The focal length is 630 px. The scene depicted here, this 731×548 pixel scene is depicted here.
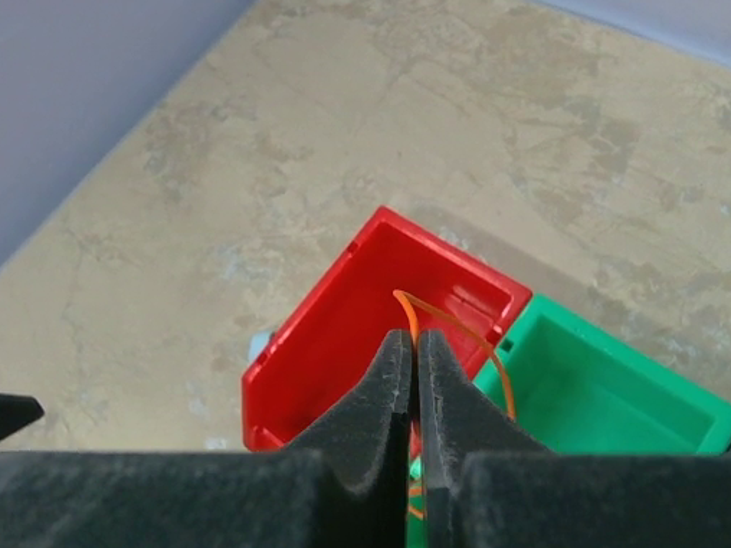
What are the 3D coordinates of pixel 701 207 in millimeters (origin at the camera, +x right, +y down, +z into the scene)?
(230, -45, 408)

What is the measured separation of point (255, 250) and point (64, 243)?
21.6 cm

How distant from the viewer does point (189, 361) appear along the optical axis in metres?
0.510

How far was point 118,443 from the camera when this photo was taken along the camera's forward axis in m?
0.501

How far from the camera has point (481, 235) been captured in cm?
46.3

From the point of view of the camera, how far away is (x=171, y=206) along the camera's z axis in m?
0.592

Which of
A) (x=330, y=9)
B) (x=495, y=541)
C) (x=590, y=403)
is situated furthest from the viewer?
(x=330, y=9)

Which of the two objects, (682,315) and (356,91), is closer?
(682,315)

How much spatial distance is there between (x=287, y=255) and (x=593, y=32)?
0.314 metres

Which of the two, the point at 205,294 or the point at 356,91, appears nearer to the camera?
the point at 205,294

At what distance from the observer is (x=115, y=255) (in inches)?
23.34

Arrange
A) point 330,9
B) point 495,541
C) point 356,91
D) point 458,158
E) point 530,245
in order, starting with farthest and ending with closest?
point 330,9, point 356,91, point 458,158, point 530,245, point 495,541

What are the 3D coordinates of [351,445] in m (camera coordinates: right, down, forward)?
(-0.002, 0.022, 0.080)

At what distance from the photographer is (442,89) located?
536 millimetres

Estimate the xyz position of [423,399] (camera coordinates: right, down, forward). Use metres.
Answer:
(0.010, 0.020, 0.100)

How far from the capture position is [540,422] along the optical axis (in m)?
0.387

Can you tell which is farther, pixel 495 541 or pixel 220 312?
pixel 220 312

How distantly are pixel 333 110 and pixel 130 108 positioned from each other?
266 millimetres

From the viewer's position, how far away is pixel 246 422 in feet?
1.333

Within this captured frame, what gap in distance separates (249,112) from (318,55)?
87mm

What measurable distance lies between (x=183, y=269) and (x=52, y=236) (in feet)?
0.563

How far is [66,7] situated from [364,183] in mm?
345

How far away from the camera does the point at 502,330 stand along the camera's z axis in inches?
13.46
